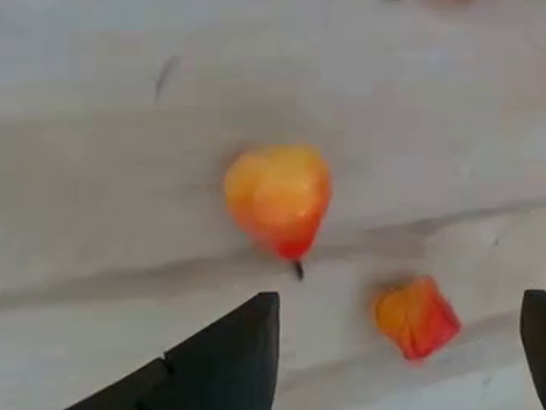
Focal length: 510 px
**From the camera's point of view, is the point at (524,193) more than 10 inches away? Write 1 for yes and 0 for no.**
0

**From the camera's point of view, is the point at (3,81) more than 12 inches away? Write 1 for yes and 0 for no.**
0

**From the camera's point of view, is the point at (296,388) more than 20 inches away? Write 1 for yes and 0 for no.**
0

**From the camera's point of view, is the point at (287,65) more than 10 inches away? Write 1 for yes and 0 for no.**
0

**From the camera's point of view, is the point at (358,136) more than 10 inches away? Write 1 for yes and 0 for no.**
0

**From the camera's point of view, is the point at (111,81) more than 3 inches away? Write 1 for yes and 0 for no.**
1

